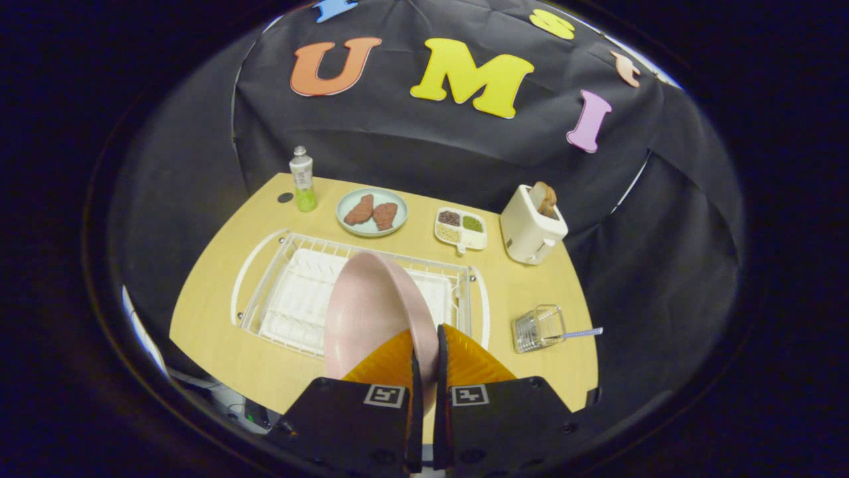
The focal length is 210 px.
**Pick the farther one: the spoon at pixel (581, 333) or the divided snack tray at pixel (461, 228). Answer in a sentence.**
The divided snack tray is the more distant one.

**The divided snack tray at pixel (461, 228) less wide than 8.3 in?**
yep

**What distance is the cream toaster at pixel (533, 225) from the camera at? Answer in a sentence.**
That's 19.9 in.

